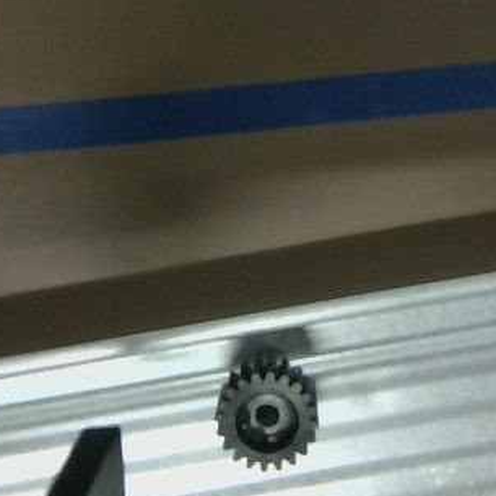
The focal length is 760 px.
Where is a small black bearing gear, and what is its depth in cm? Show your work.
Location: (265, 417)
Edge pixels: (265, 358), (265, 469)
Apparent size = 469 - 358 = 111 px
True size ≈ 2.2 cm
Distance = focal length × true size / apparent size = 760 × 2.2 / 111 = 15.1 cm
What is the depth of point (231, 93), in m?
0.16
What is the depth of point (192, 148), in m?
0.16
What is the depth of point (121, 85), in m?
0.16
